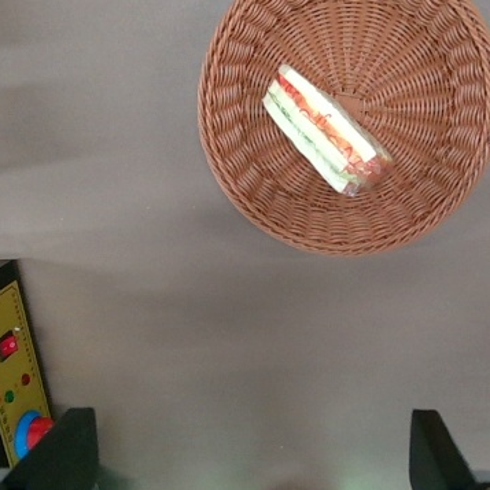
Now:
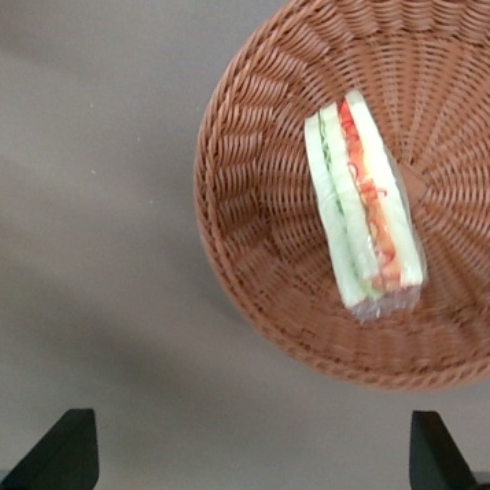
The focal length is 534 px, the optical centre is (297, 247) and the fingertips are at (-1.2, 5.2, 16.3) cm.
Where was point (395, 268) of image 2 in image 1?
[356, 154]
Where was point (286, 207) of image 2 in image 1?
[280, 163]
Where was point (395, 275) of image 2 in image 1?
[358, 158]
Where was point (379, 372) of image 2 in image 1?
[394, 234]
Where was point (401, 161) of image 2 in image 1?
[335, 92]
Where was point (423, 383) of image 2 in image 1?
[426, 225]
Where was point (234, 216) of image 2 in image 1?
[250, 184]
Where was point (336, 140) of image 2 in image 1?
[287, 101]
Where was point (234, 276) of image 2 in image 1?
[270, 222]
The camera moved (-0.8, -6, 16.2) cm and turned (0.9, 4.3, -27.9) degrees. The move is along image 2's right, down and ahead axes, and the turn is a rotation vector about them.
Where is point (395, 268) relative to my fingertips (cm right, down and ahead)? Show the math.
Match in image 1: (356, 154)
Lens distortion: small
With the camera's turn undone = (356, 154) rotated by (-0.9, -4.3, 27.9) degrees = (351, 191)
Shift in y = 191 − 268 = -77 px
Pixels from centre = 191 − 247 = -56 px
Depth = (focal length × move down − pixels from centre × move ahead) / shift = (534 × (-6) − (-56) × 16.2) / (-77) = (-3204 − (-907.2)) / (-77) = -2296.8 / (-77) = 29.8 cm
Right of the camera = (x − centre x) × depth / focal length = (395 − 297) × 29.8 / 534 = 5.5 cm
Down from the camera = (y − centre y) × depth / focal length = (268 − 247) × 29.8 / 534 = 1.2 cm
From the fingertips = (right, down, depth) − fingertips = (5.5, 1.2, 29.8) − (-1.2, 5.2, 16.3) = (6.7, -4.0, 13.5) cm
Between the fingers? no
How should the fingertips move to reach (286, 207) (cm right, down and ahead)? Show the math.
Match in image 1: (280, 163)
Lens distortion: small
With the camera's turn undone = (280, 163) rotated by (-0.9, -4.3, 27.9) degrees = (281, 163)
Shift in y = 163 − 207 = -44 px
Pixels from centre = 163 − 247 = -84 px
Depth = (focal length × move down − pixels from centre × move ahead) / shift = (534 × (-6) − (-84) × 16.2) / (-44) = (-3204 − (-1360.8)) / (-44) = -1843.2 / (-44) = 41.9 cm
Right of the camera = (x − centre x) × depth / focal length = (286 − 297) × 41.9 / 534 = -0.9 cm
Down from the camera = (y − centre y) × depth / focal length = (207 − 247) × 41.9 / 534 = -3.1 cm
From the fingertips = (right, down, depth) − fingertips = (-0.9, -3.1, 41.9) − (-1.2, 5.2, 16.3) = (0.3, -8.3, 25.6) cm
Between the fingers? no
